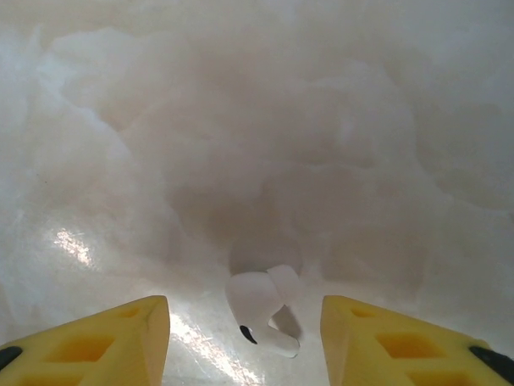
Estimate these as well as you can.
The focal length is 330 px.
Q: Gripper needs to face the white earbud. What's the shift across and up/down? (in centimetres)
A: 0.3 centimeters right, 0.2 centimeters up
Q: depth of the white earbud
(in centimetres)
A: 9.6 centimeters
